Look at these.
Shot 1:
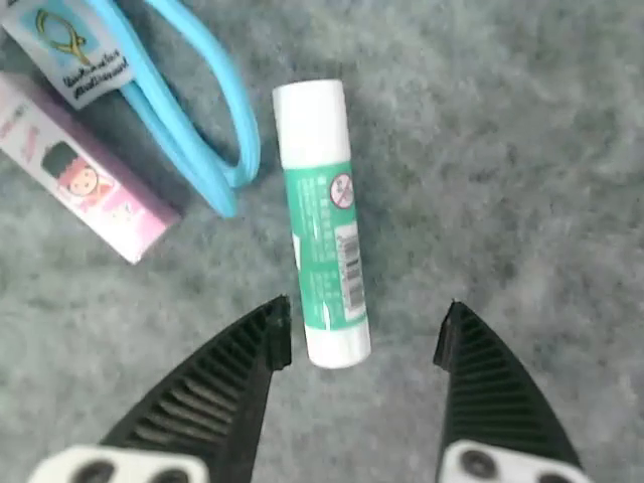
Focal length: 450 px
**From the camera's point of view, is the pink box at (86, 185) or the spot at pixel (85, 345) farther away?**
spot at pixel (85, 345)

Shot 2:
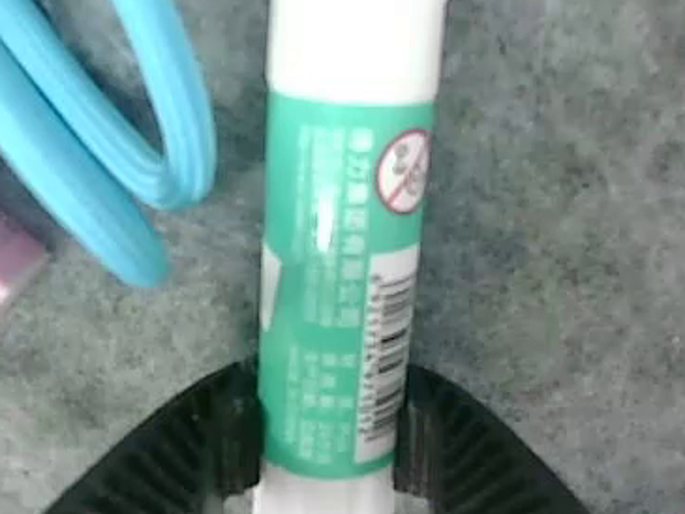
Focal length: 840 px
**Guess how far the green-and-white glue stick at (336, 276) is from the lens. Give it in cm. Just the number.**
10.5

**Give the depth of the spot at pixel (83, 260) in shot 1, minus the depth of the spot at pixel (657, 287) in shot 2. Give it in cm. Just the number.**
3.4

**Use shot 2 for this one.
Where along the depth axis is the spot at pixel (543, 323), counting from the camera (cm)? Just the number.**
12.2

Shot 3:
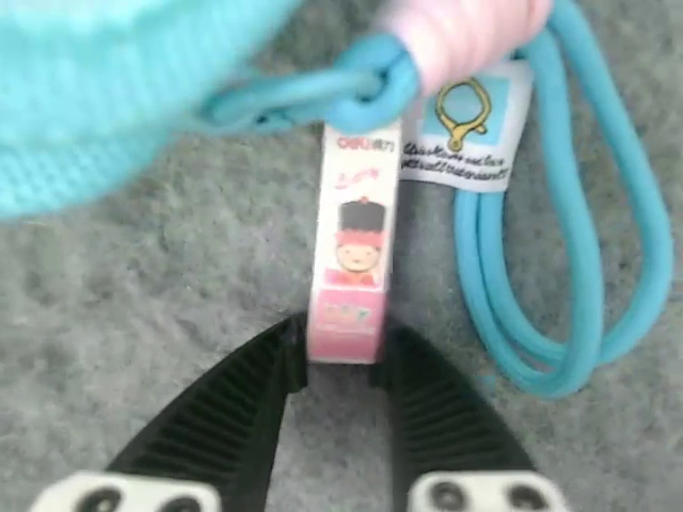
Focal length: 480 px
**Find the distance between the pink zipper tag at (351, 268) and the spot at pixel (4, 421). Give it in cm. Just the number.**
9.8

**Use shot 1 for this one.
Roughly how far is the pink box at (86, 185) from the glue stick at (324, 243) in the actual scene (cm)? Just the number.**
7.1

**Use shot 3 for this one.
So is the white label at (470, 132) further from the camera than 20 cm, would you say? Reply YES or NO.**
NO

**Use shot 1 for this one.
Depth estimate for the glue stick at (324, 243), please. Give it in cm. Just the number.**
13.4

